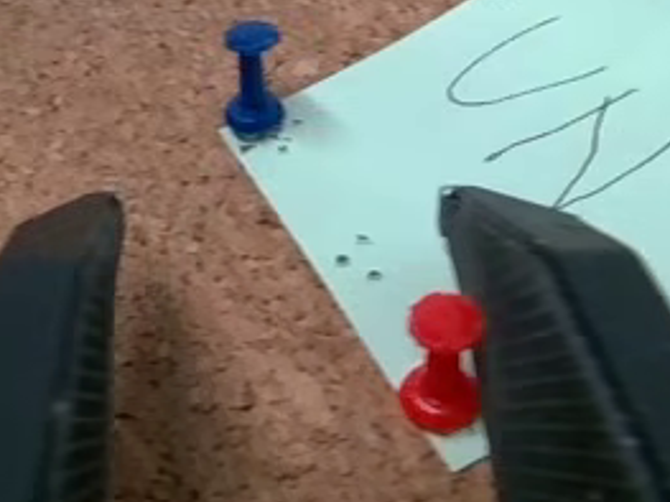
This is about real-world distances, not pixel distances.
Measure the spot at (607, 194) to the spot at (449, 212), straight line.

approximately 22 millimetres

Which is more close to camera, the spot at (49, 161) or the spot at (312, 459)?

the spot at (312, 459)

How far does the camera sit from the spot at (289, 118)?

approximately 127 millimetres

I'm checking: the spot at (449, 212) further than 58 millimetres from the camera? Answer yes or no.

yes

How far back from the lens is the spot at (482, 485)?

approximately 101 millimetres

